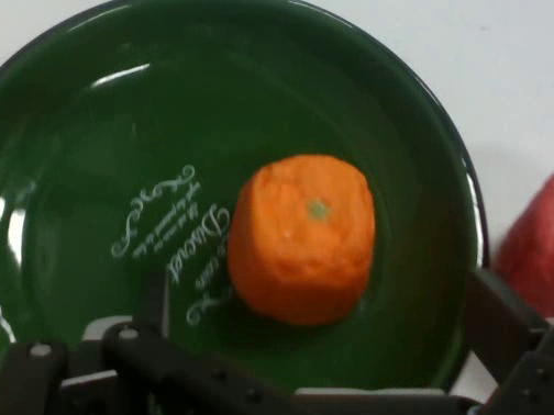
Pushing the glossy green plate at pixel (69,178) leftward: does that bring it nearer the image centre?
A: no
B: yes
A
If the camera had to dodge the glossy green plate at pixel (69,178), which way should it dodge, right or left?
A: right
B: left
A
